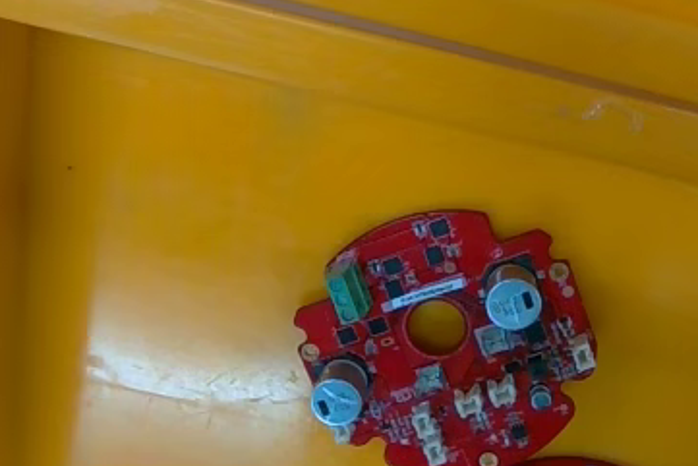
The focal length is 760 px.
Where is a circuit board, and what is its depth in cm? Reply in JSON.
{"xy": [523, 321], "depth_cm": 22.2}
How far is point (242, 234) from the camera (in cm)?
24.2
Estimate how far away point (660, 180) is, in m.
0.230
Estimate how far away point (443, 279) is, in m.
0.238
